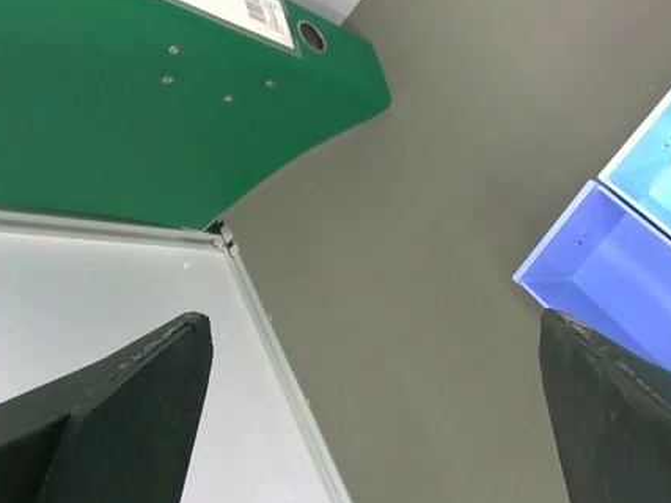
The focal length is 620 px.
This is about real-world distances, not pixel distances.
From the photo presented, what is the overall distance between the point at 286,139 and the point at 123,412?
47.8 centimetres

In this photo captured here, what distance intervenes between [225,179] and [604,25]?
0.36 m

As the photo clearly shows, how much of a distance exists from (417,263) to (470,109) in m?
0.13

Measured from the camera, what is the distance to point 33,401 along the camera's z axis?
0.308ft

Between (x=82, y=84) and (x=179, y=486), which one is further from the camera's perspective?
(x=82, y=84)

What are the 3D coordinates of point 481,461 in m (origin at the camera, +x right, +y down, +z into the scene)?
(0.109, 0.156, 0.453)

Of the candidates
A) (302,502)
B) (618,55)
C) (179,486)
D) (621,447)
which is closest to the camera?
(621,447)

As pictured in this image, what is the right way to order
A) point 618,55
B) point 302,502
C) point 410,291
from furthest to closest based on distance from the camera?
1. point 302,502
2. point 410,291
3. point 618,55

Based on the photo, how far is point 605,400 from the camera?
0.336 feet

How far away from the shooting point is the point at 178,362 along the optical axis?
127 millimetres

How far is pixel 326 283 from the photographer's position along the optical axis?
573 millimetres

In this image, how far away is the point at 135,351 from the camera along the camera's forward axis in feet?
0.38

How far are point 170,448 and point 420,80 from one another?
0.45 metres

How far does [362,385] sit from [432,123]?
0.23 m

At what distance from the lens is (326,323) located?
1.869 feet

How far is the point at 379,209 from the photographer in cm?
53.5

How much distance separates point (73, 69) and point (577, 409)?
15.34 inches

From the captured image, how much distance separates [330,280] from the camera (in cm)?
57.0

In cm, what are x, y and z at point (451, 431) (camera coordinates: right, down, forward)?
(9.0, 13.9, 47.1)

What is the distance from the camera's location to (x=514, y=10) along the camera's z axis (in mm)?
459

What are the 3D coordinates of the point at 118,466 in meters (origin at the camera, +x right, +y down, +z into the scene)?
(-0.034, 0.034, 0.099)

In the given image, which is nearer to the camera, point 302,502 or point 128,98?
point 128,98

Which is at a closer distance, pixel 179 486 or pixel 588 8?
pixel 179 486
